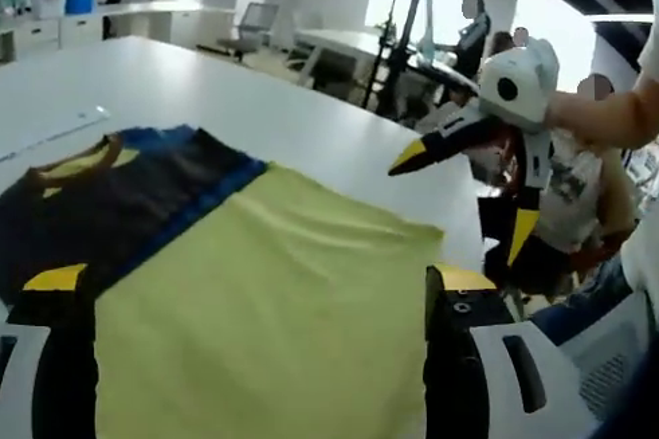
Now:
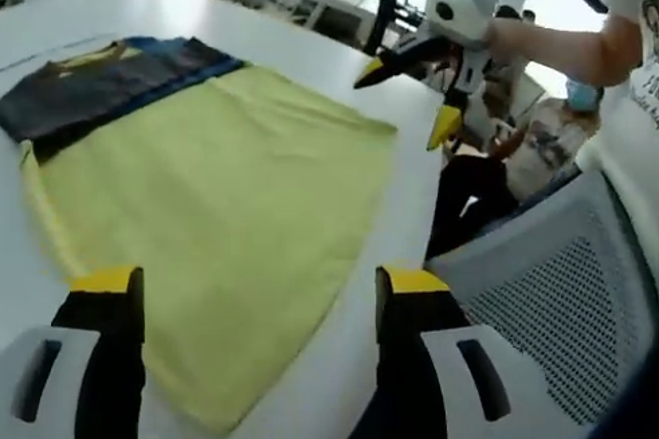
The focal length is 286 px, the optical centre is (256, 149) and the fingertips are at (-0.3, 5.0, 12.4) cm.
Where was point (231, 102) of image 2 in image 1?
[259, 232]
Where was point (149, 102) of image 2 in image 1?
[161, 247]
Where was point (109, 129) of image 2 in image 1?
[118, 297]
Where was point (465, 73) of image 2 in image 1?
[531, 163]
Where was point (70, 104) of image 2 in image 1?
[62, 249]
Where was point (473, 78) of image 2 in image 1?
[540, 169]
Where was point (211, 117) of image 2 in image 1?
[238, 259]
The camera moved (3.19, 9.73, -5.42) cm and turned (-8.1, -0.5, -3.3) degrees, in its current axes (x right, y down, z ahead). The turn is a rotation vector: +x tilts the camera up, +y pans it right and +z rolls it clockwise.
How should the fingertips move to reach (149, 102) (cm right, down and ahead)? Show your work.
In image 1: (161, 247)
Lens distortion: too large to triangulate
Estimated depth ≈ 29.3 cm
Right of the camera ≈ -11.7 cm
Down from the camera ≈ -5.1 cm
Offset = (right, down, depth) − fingertips = (-11.7, -5.1, 29.3) − (-0.3, 5.0, 12.4) = (-11.4, -10.1, 16.9) cm
Is that point where the fingertips would close? no
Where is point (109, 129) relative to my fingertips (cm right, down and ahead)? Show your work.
In image 1: (118, 297)
Lens distortion: too large to triangulate
Estimated depth ≈ 24.6 cm
Right of the camera ≈ -14.1 cm
Down from the camera ≈ -1.9 cm
Offset = (right, down, depth) − fingertips = (-14.1, -1.9, 24.6) − (-0.3, 5.0, 12.4) = (-13.8, -6.9, 12.2) cm
Is that point where the fingertips would close? no
